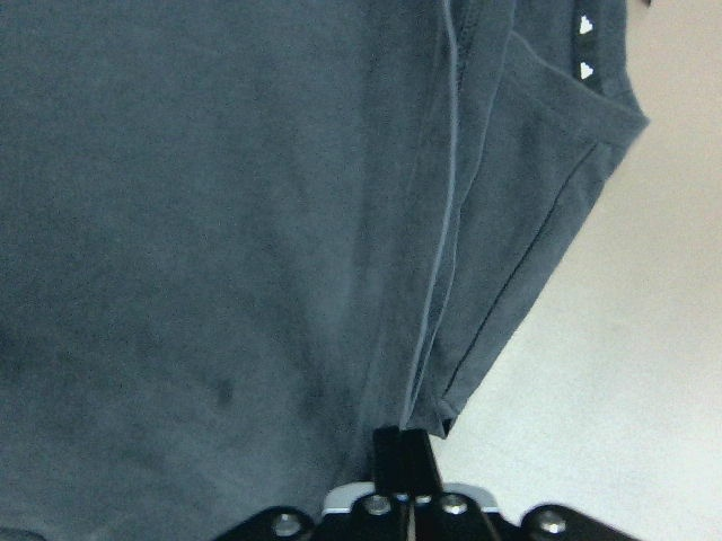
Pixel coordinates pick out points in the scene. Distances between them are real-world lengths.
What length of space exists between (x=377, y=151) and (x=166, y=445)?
134mm

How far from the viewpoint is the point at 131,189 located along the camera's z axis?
18.7 cm

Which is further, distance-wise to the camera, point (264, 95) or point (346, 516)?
point (264, 95)

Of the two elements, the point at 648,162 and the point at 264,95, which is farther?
the point at 648,162

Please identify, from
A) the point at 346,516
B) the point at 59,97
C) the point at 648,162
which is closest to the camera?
the point at 346,516

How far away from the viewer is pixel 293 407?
0.194 m

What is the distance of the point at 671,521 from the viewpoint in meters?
0.233

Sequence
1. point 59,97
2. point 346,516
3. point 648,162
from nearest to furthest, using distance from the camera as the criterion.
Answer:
1. point 346,516
2. point 59,97
3. point 648,162

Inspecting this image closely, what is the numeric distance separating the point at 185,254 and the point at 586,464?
0.191m

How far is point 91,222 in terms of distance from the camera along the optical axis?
18.4 cm

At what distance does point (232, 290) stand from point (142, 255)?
0.034m

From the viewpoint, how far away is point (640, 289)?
0.244 meters

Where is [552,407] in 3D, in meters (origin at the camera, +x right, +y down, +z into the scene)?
(0.083, 0.061, 0.228)

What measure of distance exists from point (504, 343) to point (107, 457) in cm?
15.7

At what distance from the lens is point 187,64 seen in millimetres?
191

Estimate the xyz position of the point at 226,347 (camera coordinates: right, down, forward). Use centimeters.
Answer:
(-5.1, 2.9, 19.3)

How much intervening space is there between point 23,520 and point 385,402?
0.436 ft

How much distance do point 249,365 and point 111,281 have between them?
58 millimetres

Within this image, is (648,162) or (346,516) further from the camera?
(648,162)

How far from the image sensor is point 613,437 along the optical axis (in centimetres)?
23.4

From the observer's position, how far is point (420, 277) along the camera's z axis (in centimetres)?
18.5

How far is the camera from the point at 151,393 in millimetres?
190

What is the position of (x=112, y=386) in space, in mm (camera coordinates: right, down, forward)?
(-90, 42, 188)
